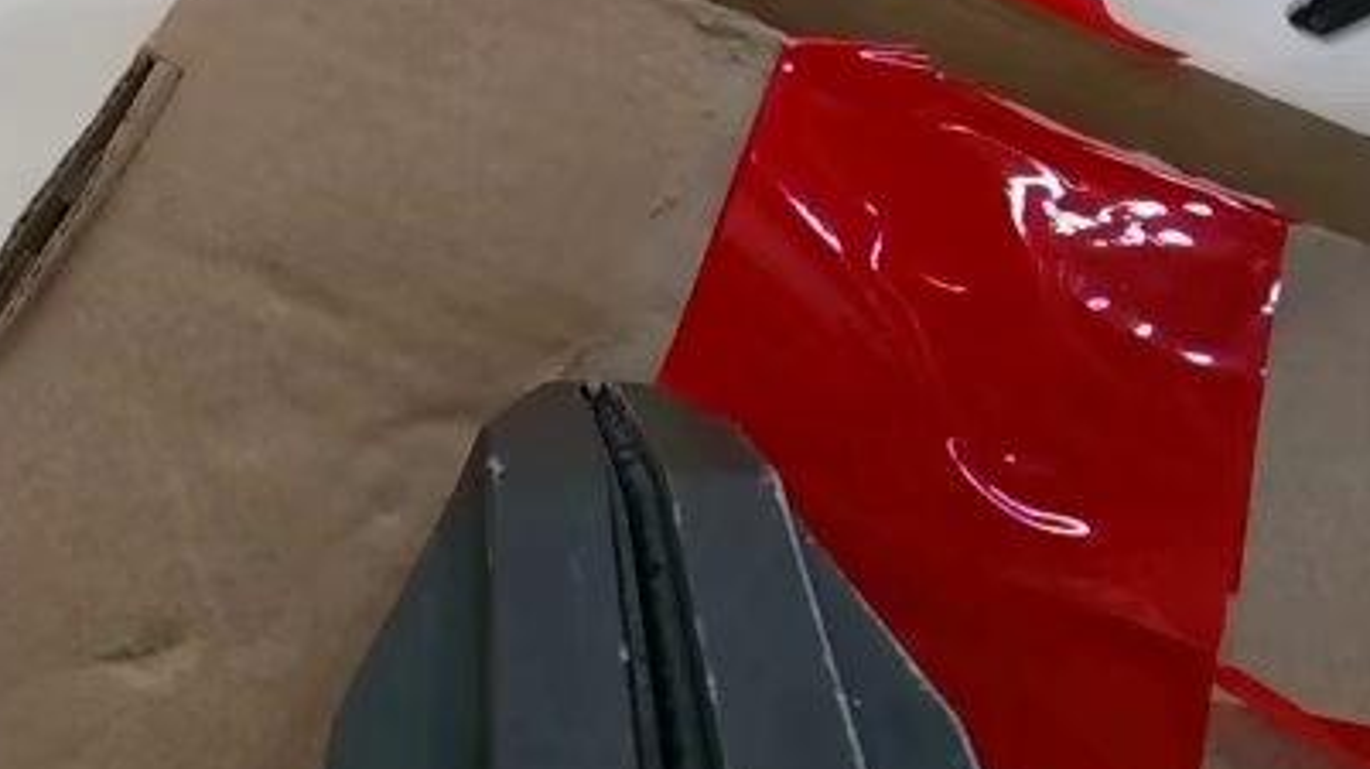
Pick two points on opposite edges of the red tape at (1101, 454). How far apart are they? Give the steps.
Real span ≈ 7.0 cm
Edges: (778, 63), (1351, 756)
Apparent span = √((1351 - 778)² + (756 - 63)²) = 899 px
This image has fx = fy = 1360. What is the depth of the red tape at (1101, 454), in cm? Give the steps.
Depth = focal length × real span / apparent span = 1360 × 7.0 / 899 = 10.6 cm
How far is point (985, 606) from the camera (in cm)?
9.8
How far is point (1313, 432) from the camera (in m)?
0.107
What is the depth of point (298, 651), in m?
0.093
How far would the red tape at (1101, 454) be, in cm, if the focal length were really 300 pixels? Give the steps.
Depth = focal length × real span / apparent span = 300 × 7.0 / 899 = 2.3 cm
